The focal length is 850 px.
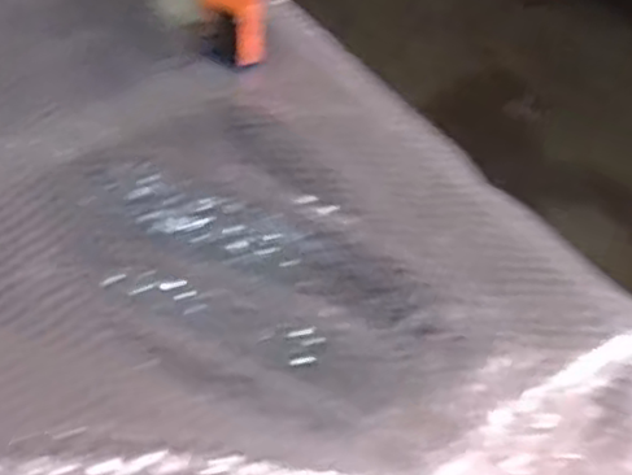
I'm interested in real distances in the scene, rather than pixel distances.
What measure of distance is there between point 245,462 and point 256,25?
1.317 feet

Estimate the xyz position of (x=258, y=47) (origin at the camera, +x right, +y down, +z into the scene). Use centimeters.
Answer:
(-4.8, -16.1, 70.6)

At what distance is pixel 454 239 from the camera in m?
0.591

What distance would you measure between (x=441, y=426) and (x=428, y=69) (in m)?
1.829

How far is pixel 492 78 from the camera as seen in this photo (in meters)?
2.252

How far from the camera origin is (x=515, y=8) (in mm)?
2729

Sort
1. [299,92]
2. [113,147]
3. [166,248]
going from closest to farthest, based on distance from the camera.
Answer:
[166,248] < [113,147] < [299,92]

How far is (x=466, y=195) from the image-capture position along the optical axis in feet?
2.046

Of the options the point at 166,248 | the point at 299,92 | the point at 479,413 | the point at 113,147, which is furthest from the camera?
the point at 299,92

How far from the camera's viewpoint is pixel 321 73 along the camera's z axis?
0.743 meters

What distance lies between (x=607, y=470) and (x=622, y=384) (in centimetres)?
9.7

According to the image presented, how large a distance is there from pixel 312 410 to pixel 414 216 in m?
0.175

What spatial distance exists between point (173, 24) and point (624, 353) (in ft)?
1.439

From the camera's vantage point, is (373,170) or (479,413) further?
(373,170)

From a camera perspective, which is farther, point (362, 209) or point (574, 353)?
point (362, 209)

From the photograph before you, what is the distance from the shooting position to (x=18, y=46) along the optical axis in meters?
0.721

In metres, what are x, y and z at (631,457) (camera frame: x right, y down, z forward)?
(0.221, 0.154, 0.630)

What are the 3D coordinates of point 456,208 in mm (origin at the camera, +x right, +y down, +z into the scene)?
(99, -21, 613)

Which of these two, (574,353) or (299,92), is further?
(299,92)

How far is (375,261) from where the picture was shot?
22.55 inches

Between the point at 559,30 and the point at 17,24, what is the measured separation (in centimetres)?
223.5

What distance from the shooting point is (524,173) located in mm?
2325

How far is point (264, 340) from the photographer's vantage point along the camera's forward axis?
0.516 meters
